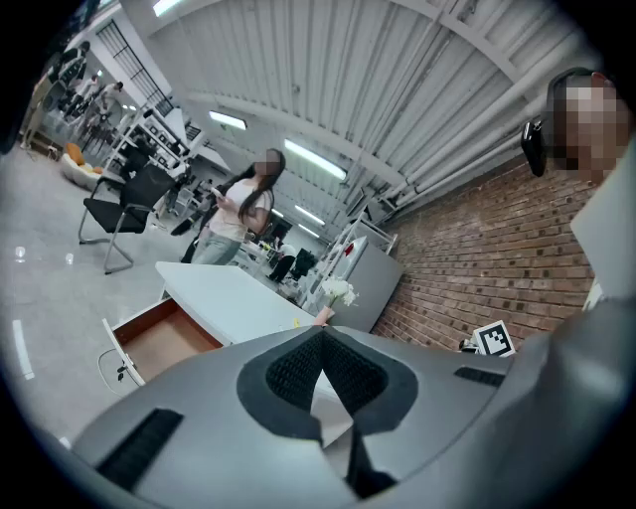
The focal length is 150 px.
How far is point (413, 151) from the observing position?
159.2cm

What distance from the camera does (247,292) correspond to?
0.700 metres

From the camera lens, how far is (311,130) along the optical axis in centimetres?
202.5

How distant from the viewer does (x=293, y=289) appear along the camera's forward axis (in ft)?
10.212

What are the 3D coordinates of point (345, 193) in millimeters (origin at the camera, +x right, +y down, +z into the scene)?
(613, -1483, 3589)

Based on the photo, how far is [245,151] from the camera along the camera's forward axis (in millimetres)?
3777

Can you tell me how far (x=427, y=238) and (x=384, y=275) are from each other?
0.686m

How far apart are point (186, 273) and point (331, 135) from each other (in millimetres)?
2566

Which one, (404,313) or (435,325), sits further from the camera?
(404,313)

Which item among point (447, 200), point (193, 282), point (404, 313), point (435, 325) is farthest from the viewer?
point (447, 200)

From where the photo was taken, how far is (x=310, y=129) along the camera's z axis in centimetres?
202.3

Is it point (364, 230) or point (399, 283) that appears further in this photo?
point (364, 230)

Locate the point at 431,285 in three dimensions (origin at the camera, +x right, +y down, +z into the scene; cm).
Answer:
(94.3, 28.3, 109.6)

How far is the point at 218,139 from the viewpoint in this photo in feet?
11.630

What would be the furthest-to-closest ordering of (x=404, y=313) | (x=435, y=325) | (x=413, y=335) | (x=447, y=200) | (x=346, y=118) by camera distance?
1. (x=346, y=118)
2. (x=447, y=200)
3. (x=404, y=313)
4. (x=413, y=335)
5. (x=435, y=325)

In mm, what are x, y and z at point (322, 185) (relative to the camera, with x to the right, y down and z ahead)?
(45, -1807, 3838)

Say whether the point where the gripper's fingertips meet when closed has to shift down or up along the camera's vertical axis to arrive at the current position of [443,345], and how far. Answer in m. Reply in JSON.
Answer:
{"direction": "down", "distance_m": 0.535}

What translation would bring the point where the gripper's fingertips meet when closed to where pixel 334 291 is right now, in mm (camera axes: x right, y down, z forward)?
(52, 121, 543)

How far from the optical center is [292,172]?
3.937 metres

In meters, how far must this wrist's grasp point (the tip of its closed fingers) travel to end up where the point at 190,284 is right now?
0.546

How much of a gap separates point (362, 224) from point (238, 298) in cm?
186.0

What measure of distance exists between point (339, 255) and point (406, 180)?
52.80 inches

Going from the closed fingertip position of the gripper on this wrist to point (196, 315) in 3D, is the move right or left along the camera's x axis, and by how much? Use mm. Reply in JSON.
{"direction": "left", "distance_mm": 366}

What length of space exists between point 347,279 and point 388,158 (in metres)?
1.947

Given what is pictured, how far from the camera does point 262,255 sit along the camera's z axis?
6.897 ft

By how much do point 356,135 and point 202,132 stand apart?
4.820m
